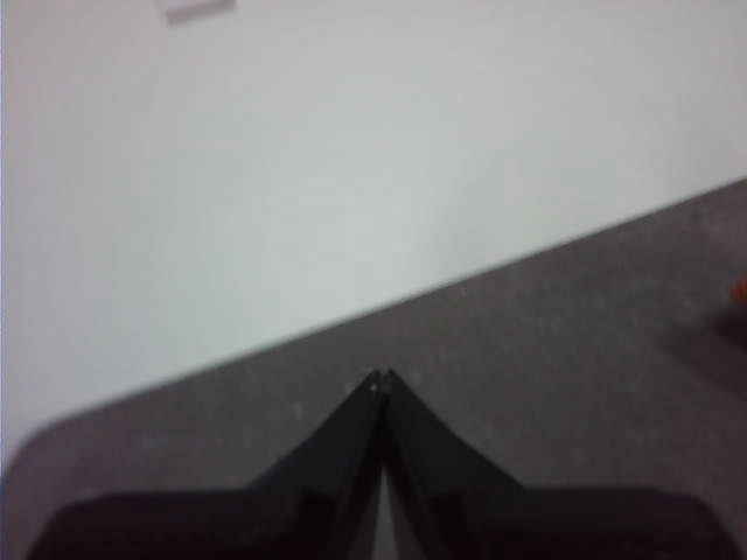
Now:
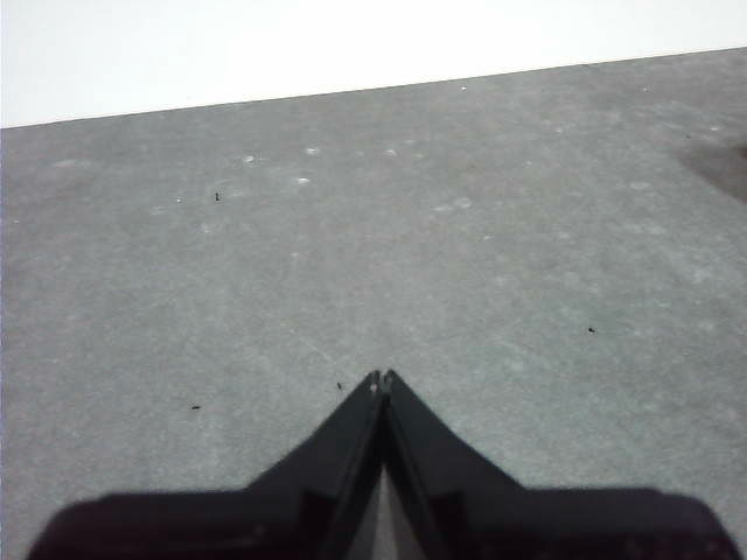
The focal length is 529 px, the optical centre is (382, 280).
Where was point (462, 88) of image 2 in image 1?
[461, 294]
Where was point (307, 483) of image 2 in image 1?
on the gripper
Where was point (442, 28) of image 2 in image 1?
[433, 250]
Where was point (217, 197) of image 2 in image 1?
hidden
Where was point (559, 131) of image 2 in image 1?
[552, 333]
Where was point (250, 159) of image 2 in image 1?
[299, 414]
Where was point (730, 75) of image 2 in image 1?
[687, 236]
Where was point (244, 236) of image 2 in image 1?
hidden
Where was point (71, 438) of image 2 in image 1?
out of view
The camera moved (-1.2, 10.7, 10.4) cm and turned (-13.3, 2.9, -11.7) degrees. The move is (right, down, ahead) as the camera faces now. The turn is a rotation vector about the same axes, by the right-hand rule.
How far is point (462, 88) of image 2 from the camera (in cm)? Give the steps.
Same point in image 1: (461, 294)
Lens distortion: small
With the camera's turn undone = (461, 294) rotated by (13.3, -2.9, 11.7) degrees = (443, 184)
Parallax in y = 184 − 88 = 96 px
Pixels from centre = 184 − 280 = -96 px
Depth = (focal length × move down − pixels from centre × move ahead) ÷ parallax = (529 × 10.7 − (-96) × 10.4) ÷ 96 = (5660.3 − (-998.4)) ÷ 96 = 6658.7 ÷ 96 = 69.4 cm
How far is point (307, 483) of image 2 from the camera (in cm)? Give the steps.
Same point in image 1: it moves with the camera, so can't triangulate
Estimated depth ≈ 8.0 cm
